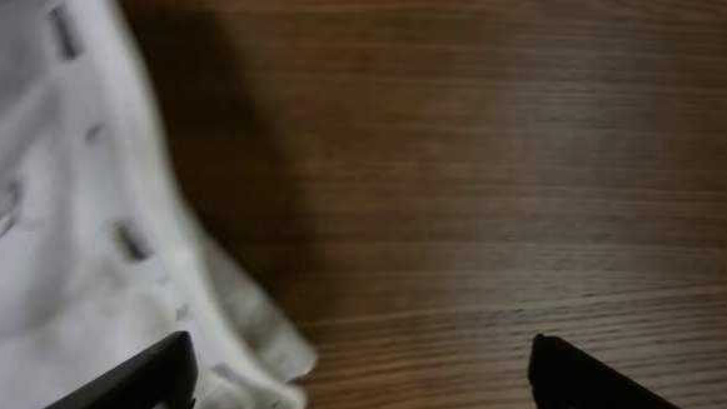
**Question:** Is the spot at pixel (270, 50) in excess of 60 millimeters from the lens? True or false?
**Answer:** true

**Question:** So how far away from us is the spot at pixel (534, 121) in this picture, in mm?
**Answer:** about 158 millimeters

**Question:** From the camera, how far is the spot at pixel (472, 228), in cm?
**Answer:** about 16.7 centimeters

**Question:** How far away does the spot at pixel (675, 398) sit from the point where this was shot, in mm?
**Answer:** about 210 millimeters

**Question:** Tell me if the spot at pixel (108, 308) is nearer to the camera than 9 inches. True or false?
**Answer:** true

